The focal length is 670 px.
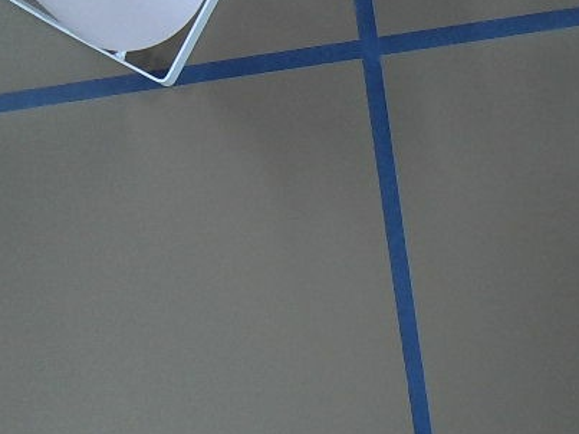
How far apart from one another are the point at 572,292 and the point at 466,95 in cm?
12.5

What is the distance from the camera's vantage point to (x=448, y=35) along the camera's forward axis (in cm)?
36.4

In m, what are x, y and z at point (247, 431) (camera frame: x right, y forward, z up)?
(-0.024, 0.379, -0.123)

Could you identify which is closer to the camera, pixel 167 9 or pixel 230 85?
pixel 167 9

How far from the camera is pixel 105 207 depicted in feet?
1.25

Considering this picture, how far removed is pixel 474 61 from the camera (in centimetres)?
36.3

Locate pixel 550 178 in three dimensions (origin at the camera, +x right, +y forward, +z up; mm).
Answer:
(144, 362, 21)

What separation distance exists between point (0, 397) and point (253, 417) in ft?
0.47

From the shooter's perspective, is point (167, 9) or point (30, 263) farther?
point (30, 263)

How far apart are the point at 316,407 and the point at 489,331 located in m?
0.11

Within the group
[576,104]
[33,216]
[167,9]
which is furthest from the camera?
[33,216]

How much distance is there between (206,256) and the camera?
37.7cm

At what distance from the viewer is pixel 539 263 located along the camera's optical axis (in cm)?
36.4

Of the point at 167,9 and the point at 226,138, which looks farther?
the point at 226,138

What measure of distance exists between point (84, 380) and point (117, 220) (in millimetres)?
93

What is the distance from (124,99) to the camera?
37.7cm

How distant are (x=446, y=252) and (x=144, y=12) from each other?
0.20m

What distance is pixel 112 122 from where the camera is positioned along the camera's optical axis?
378mm

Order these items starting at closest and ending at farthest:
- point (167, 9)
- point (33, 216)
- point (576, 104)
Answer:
1. point (167, 9)
2. point (576, 104)
3. point (33, 216)

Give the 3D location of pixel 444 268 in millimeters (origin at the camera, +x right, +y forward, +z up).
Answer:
(87, 368, -28)

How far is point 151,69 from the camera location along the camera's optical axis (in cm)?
37.3

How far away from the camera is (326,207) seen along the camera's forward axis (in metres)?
0.37
